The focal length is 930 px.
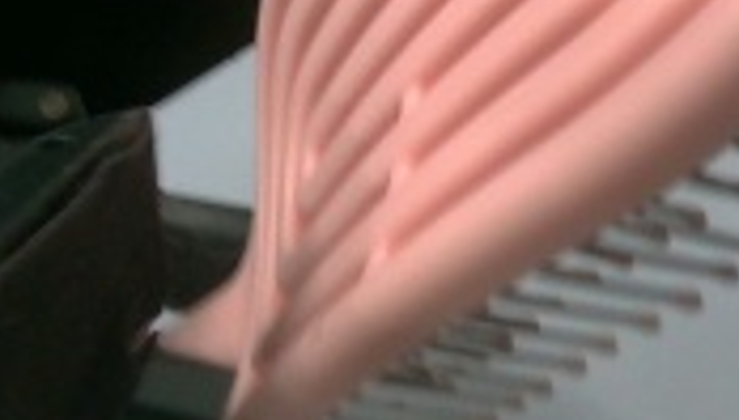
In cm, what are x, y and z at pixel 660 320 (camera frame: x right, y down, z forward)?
(9.0, 3.4, 28.4)

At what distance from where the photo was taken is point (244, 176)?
43.3 centimetres

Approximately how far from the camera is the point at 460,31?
3.54 inches

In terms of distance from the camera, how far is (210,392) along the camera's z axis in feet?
0.462

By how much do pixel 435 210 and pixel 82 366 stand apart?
3.2cm

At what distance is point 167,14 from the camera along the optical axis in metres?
1.088

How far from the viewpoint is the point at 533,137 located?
0.077 metres

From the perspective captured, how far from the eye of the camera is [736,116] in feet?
0.217

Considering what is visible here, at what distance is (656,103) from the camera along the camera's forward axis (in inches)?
2.66

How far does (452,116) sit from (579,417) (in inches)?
8.39

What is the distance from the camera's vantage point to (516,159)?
0.258ft

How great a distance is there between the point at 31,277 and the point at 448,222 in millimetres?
34

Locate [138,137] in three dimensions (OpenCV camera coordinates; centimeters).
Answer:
(-2.1, -0.7, 8.7)

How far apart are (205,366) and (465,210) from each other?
73 mm

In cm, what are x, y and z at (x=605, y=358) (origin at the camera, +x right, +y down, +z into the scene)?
(7.4, 4.6, 29.0)

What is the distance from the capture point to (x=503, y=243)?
0.078m

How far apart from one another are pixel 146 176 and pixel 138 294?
11mm
